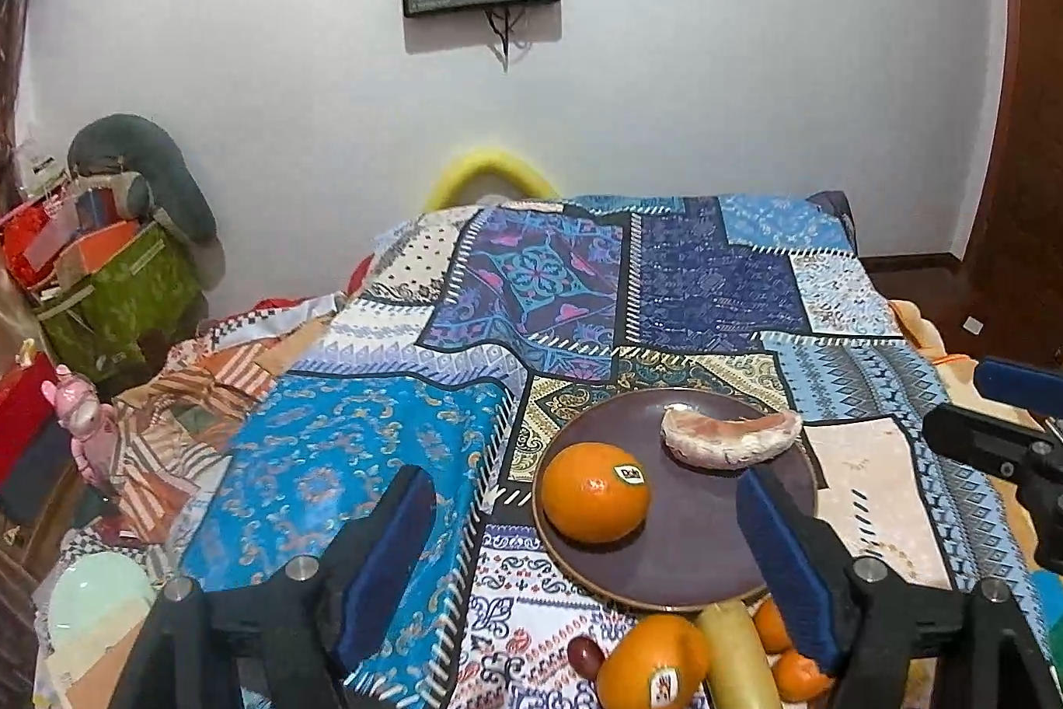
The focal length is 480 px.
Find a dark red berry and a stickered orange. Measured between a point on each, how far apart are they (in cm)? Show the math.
Dark red berry: pixel (584, 654), depth ~ 22.2 cm
Stickered orange: pixel (597, 491), depth ~ 26.5 cm
Difference in the image plane ~ 8.5 cm
Depth difference = 26.5 - 22.2 = 4.3 cm
Distance = sqrt(difference in the image plane**2 + depth difference**2) = sqrt(8.5**2 + 4.3**2) = 9.5 cm
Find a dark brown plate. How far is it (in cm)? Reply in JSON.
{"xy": [687, 559], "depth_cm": 27.6}
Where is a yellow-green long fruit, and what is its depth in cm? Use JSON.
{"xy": [746, 683], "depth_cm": 18.7}
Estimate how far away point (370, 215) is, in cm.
125.8
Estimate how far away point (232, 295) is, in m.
1.27
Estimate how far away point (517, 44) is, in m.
1.07
